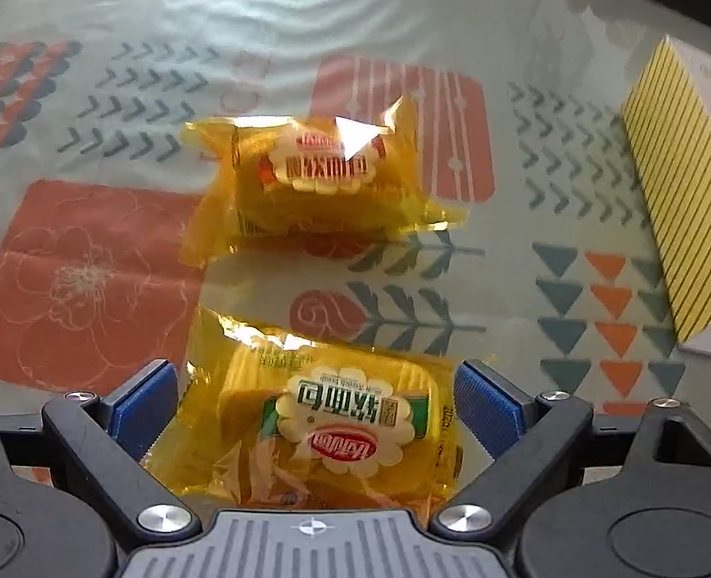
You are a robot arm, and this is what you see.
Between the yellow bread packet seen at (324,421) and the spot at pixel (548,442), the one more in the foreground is the spot at pixel (548,442).
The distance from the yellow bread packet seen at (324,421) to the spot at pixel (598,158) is twenty-four centimetres.
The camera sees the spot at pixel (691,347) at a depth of twenty-two centimetres.
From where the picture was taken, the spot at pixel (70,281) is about nineteen centimetres away.
